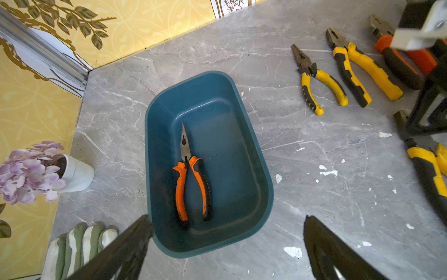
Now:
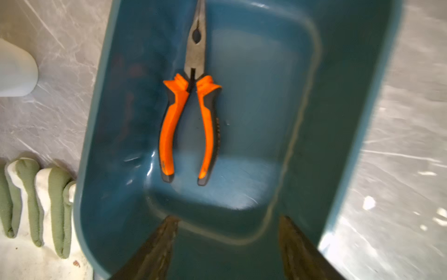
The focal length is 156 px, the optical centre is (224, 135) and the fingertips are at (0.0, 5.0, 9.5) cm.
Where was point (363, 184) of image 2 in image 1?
[270, 168]
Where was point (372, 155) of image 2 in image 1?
[267, 151]
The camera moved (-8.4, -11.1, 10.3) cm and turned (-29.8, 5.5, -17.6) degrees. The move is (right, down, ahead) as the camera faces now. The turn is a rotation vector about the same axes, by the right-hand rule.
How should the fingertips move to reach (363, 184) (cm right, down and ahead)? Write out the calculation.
Same point in image 1: (270, 168)
Lens distortion: small
Corrected for the turn = (270, 168) rotated by (29.8, -5.5, 17.6) degrees = (255, 96)
Shift in x = 255 − 363 = -108 px
Pixels from centre = 255 − 224 = 31 px
Depth = (focal length × move right − pixels from centre × move ahead) ÷ shift = (156 × (-8.4) − 31 × 10.3) ÷ (-108) = (-1310.4 − 319.3) ÷ (-108) = -1629.7 ÷ (-108) = 15.1 cm
Right of the camera ≈ 13.4 cm
Down from the camera ≈ 4.4 cm
From the fingertips = (right, down, depth) − fingertips = (13.4, 4.4, 15.1) − (0.0, 5.0, 9.5) = (13.4, -0.6, 5.6) cm
Between the fingers? no
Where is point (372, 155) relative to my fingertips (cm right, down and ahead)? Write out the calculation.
Same point in image 1: (267, 151)
Lens distortion: small
Corrected for the turn = (267, 151) rotated by (29.8, -5.5, 17.6) degrees = (259, 79)
Shift in x = 259 − 372 = -113 px
Pixels from centre = 259 − 224 = 35 px
Depth = (focal length × move right − pixels from centre × move ahead) ÷ shift = (156 × (-8.4) − 35 × 10.3) ÷ (-113) = (-1310.4 − 360.5) ÷ (-113) = -1670.9 ÷ (-113) = 14.8 cm
Right of the camera = (x − centre x) × depth ÷ focal length = (372 − 224) × 14.8 ÷ 156 = 14.0 cm
Down from the camera = (y − centre y) × depth ÷ focal length = (155 − 135) × 14.8 ÷ 156 = 1.9 cm
From the fingertips = (right, down, depth) − fingertips = (14.0, 1.9, 14.8) − (0.0, 5.0, 9.5) = (14.0, -3.1, 5.3) cm
Between the fingers? no
